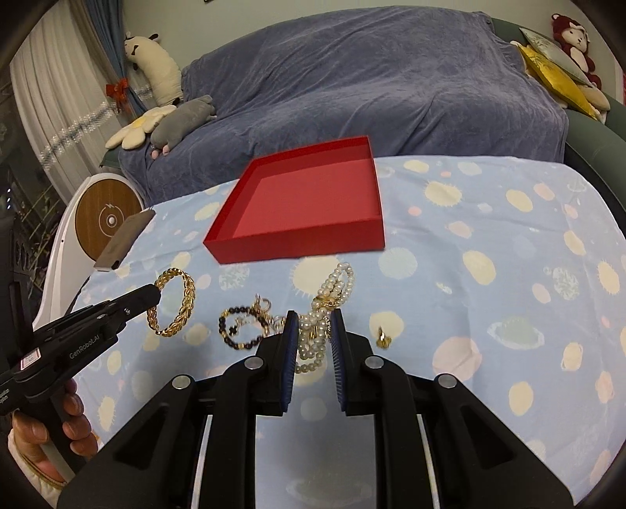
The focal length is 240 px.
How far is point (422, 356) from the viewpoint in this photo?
192 millimetres

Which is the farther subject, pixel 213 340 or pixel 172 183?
pixel 172 183

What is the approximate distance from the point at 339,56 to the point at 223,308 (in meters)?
1.235

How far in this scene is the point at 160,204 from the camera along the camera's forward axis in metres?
0.604

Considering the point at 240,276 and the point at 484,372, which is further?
the point at 240,276

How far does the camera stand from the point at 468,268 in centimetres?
23.4

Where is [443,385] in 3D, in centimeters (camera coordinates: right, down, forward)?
(3.9, 3.9, 5.6)

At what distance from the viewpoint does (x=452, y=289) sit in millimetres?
225

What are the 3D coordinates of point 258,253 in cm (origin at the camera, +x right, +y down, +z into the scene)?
(-7.3, -0.1, 31.6)

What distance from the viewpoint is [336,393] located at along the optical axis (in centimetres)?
19.2

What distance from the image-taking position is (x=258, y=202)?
0.435 metres

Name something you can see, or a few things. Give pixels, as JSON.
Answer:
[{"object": "pearl bracelet", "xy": [332, 294]}]

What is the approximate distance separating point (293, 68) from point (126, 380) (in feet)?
4.459

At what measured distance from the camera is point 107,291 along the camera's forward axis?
1.302 ft

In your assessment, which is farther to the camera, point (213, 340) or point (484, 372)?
point (213, 340)

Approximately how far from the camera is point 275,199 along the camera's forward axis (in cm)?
42.5

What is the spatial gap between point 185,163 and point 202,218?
727 millimetres

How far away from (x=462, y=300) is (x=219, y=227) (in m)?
0.344
